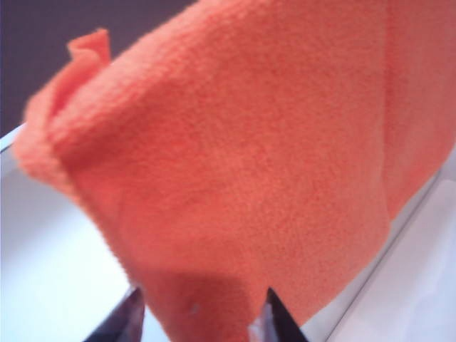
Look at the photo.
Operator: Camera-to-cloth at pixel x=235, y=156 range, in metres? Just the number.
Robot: 0.101
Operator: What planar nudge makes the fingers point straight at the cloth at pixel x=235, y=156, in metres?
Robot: right by 0.009; up by 0.034
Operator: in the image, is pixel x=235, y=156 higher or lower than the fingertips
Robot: higher
